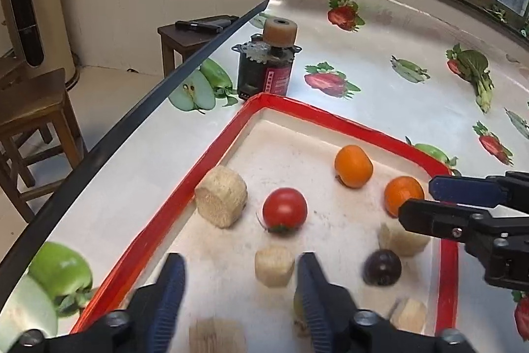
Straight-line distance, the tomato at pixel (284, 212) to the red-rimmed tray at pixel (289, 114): 12.3 cm.
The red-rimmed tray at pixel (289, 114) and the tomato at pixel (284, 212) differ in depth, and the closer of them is the tomato.
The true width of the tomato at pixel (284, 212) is 3.1 cm.
